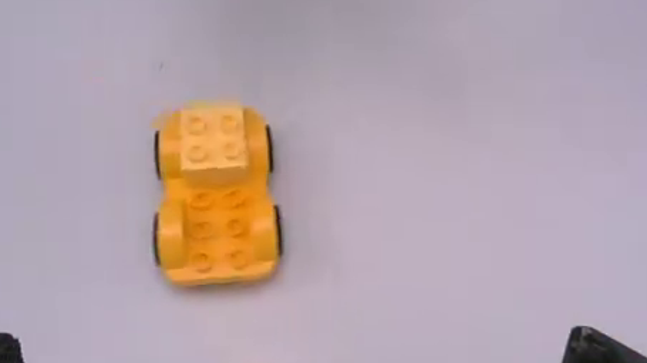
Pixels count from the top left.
**Actual length of the car at 218,238, please. (Unit: cm)**
About 8.9 centimetres

**Planning a pinch grasp: is the car at 218,238 narrower than the 3 centimetres finger gap?**
No

**Camera-to-car at 218,238 range? (Unit: cm)**
About 26.7 centimetres

**How distant is the car at 218,238 from the lighter yellow brick at 212,144? (Unit: cm)**
About 4.5 centimetres

